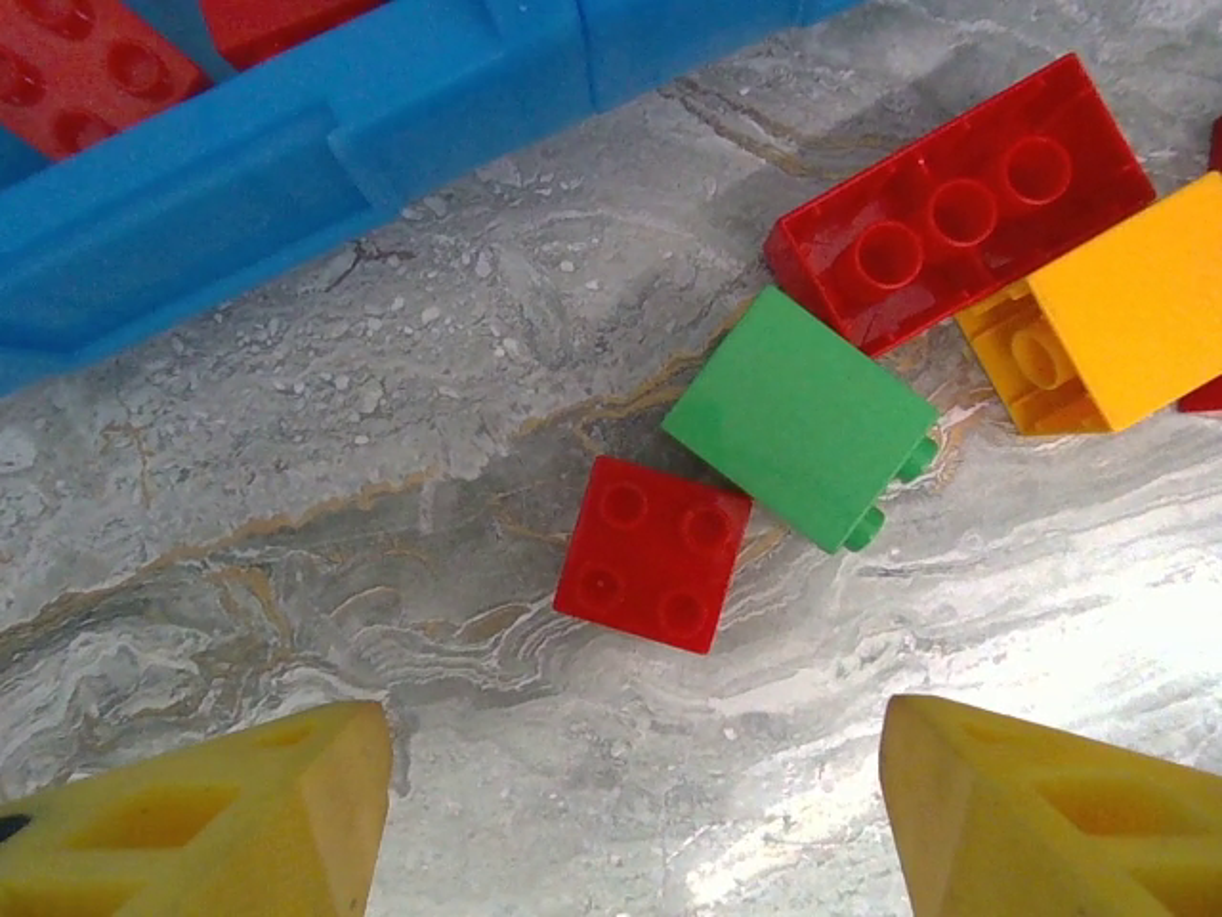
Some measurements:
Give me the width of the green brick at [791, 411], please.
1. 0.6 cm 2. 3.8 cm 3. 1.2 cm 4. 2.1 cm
2
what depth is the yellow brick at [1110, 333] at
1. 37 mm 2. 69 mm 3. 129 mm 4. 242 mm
3
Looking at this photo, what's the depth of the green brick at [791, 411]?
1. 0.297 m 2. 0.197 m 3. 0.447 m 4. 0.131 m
4
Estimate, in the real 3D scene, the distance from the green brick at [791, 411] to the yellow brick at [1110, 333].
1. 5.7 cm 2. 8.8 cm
1
